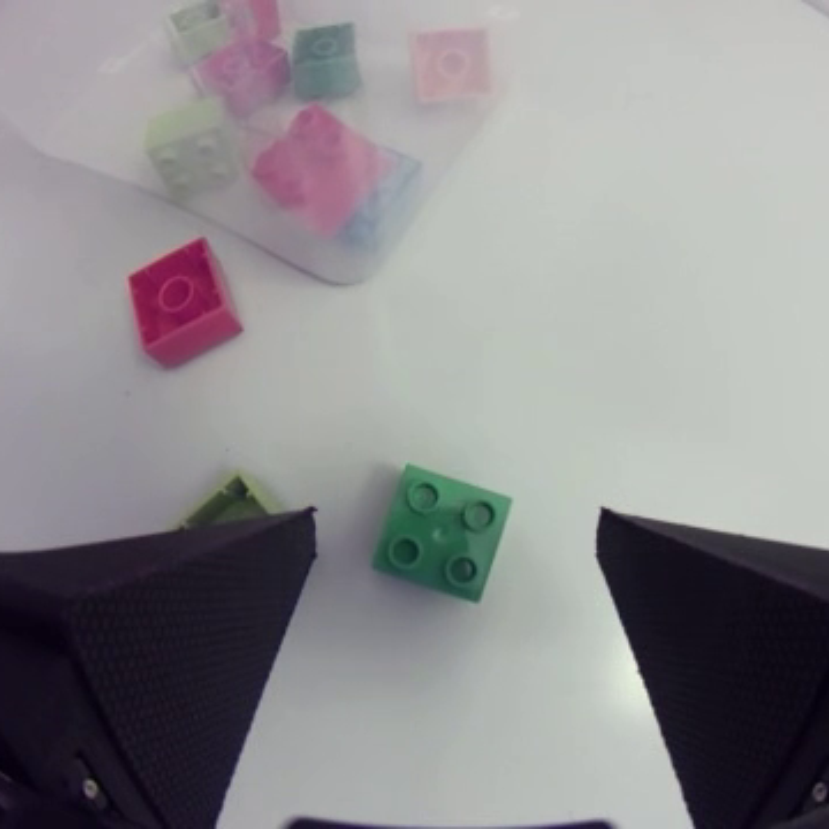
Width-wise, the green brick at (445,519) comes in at 1.2 inches.
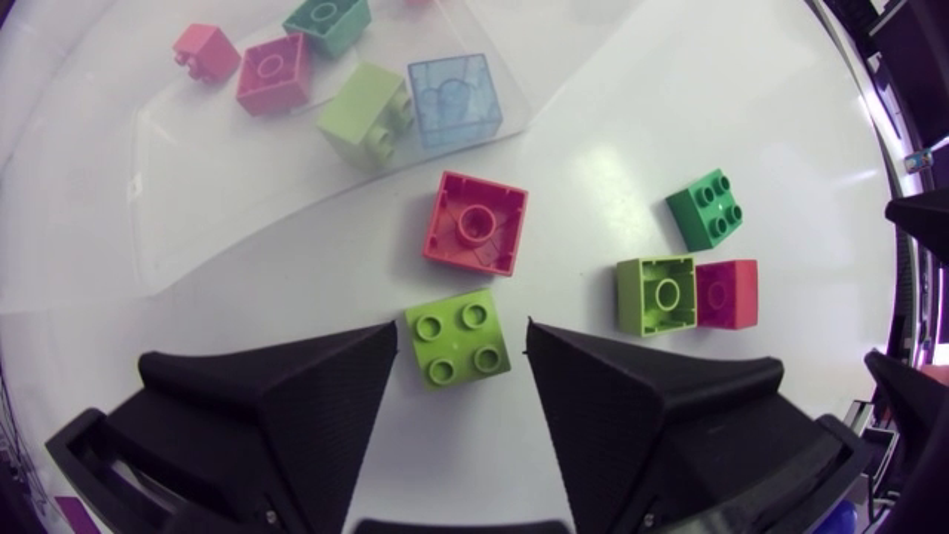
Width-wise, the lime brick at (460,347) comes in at 1.2 inches.
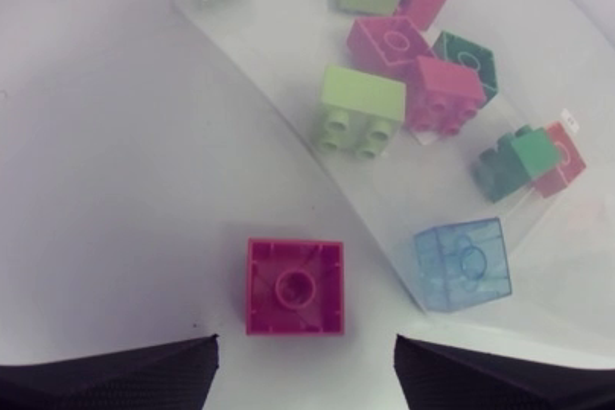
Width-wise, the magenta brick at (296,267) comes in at 1.2 inches.
